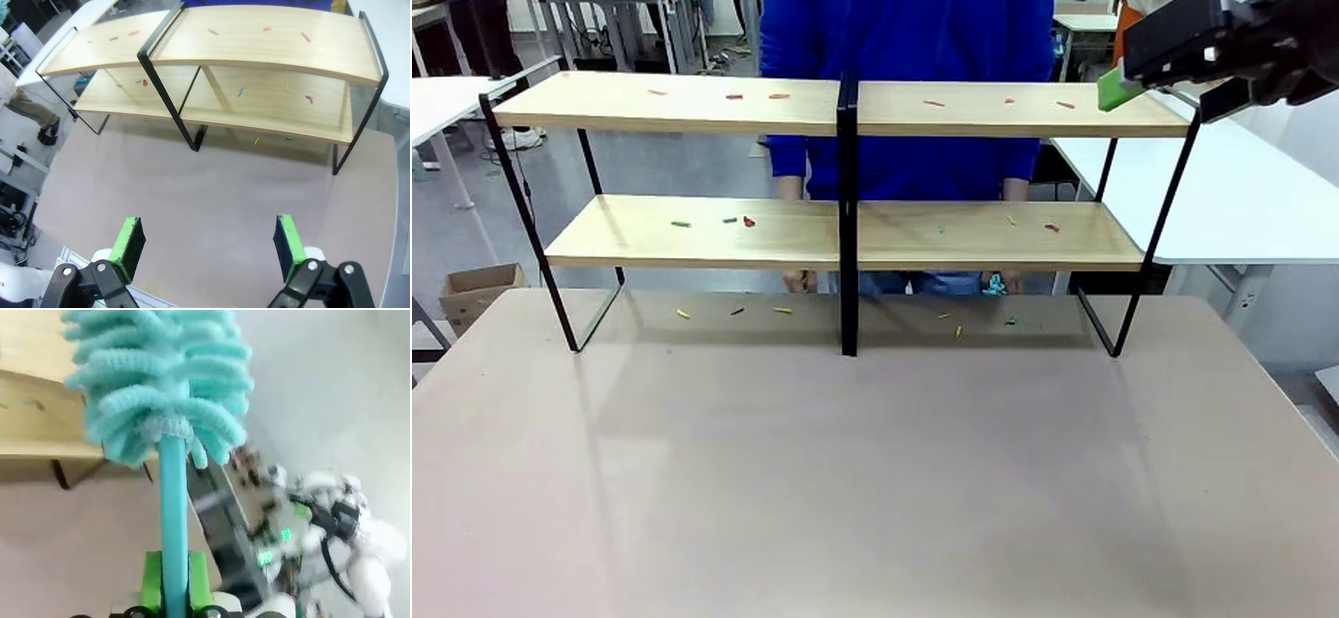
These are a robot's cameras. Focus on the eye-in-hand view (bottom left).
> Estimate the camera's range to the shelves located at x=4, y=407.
20.2 in
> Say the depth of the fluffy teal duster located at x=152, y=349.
4.4 in
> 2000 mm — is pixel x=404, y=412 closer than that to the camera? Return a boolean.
False
